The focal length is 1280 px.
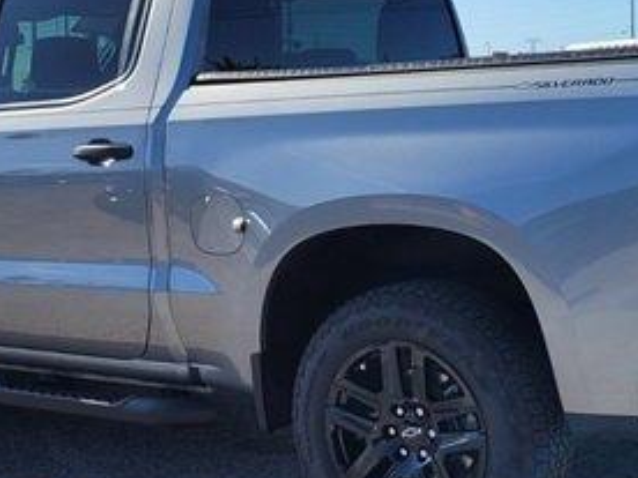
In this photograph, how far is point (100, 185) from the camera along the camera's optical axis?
169 inches

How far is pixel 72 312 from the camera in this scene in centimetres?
448

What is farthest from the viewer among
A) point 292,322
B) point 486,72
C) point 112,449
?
point 112,449

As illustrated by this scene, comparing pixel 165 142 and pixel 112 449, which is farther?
pixel 112 449

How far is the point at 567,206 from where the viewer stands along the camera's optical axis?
336cm

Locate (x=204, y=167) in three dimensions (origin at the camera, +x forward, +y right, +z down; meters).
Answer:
(4.07, -0.36, -0.23)

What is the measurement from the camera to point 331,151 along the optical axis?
379 centimetres

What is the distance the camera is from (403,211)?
364 cm

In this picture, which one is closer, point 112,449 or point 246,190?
point 246,190

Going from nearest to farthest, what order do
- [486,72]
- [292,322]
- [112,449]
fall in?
1. [486,72]
2. [292,322]
3. [112,449]

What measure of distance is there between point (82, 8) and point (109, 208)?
2.80 feet

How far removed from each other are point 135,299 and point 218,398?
43cm

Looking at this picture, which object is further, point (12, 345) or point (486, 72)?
point (12, 345)

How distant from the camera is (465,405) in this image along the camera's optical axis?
12.0 feet

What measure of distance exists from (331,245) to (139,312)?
29.4 inches

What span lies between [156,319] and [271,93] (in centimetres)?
88

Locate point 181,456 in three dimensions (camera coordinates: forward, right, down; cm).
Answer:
(515, -56, 88)

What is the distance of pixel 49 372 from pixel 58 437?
86cm

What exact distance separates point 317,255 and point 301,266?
0.07 meters

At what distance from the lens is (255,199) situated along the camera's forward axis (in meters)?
3.95

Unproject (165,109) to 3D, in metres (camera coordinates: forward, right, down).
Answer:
(4.22, -0.50, -0.42)

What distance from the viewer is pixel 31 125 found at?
4.53m

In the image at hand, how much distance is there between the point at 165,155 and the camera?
13.6ft
